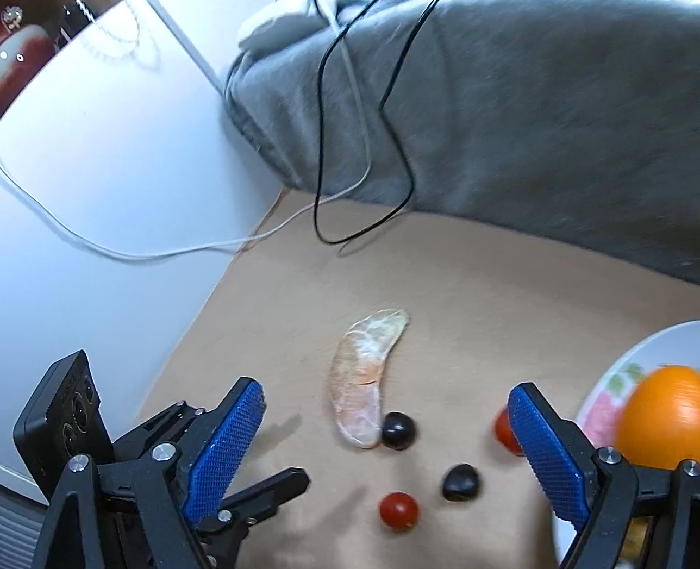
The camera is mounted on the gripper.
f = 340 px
Input: Please report the distance between the lens and the spot at pixel (x=333, y=231).
Output: The spot at pixel (x=333, y=231) lies at roughly 0.368 m from the camera.
Input: Range to the spot at pixel (x=146, y=381)?
Output: The distance between the lens and the spot at pixel (x=146, y=381) is 0.383 m.
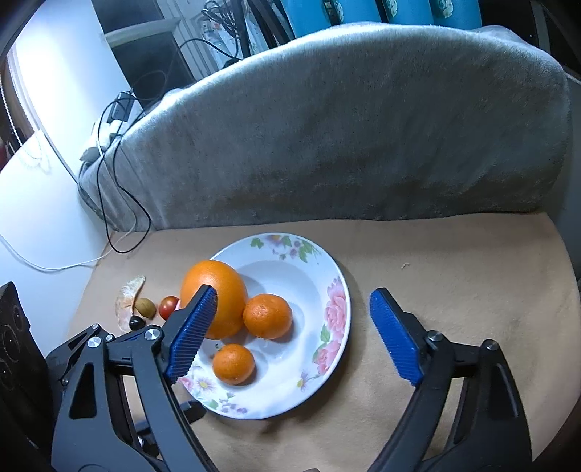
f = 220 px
Input: Please report the distance between the lens and the spot at pixel (x=368, y=184).
Output: The spot at pixel (x=368, y=184) lies at roughly 0.199 m from the camera.
Input: Range to the spot at pixel (x=324, y=362)?
Output: The distance between the lens and the spot at pixel (x=324, y=362) is 0.131 m.
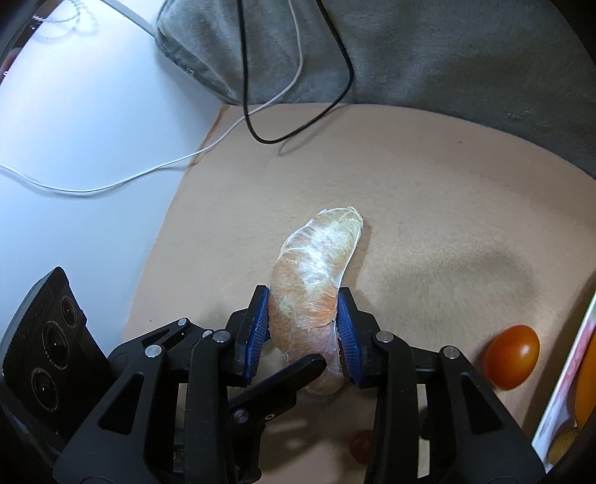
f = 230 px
Input: Please report the distance between the lens and the spot at pixel (x=478, y=196).
Output: The spot at pixel (x=478, y=196) lies at roughly 0.106 m from the camera.
Input: Range to the spot at pixel (x=308, y=401)?
Output: The distance between the lens and the spot at pixel (x=308, y=401) is 0.118 m.
